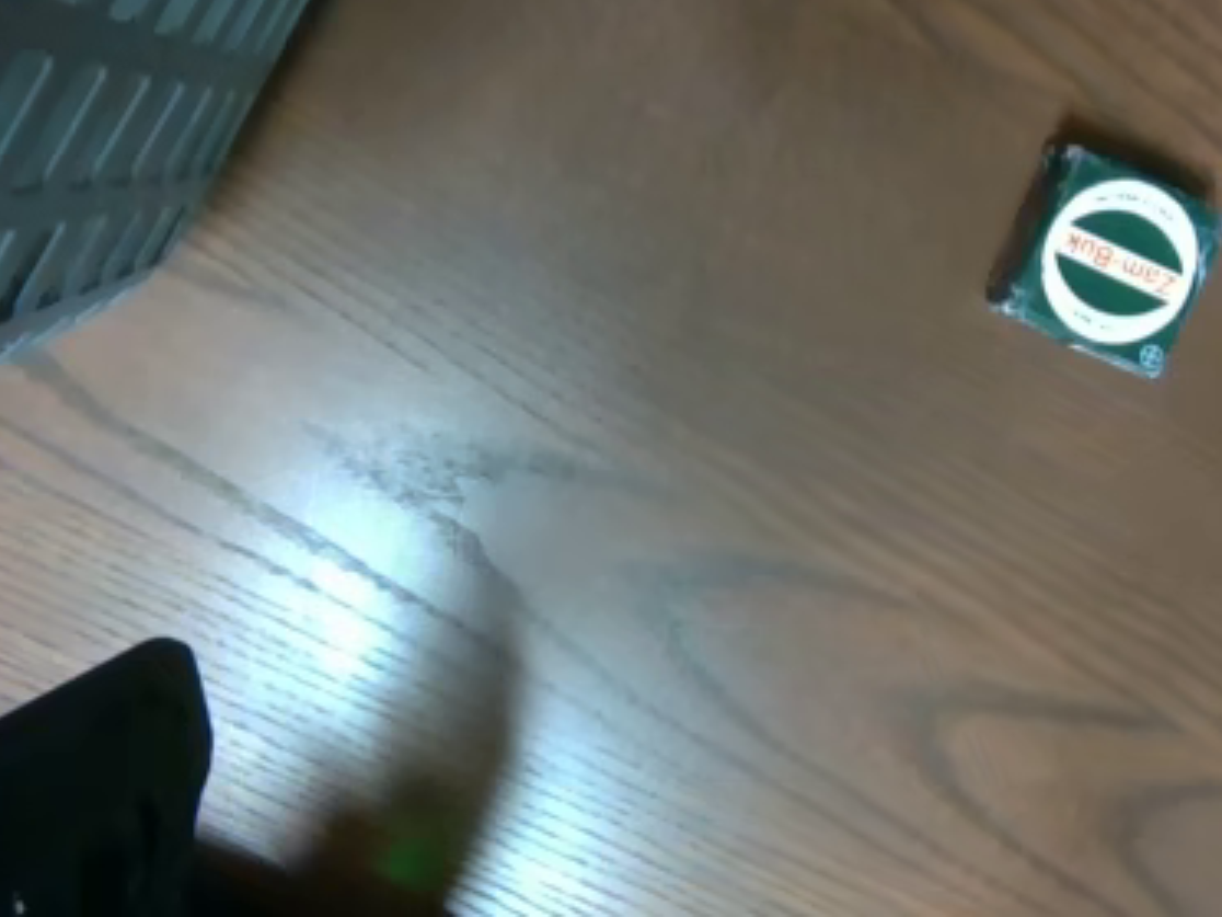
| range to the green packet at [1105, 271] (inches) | 14.3 |
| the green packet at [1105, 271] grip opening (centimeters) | 6.4 |
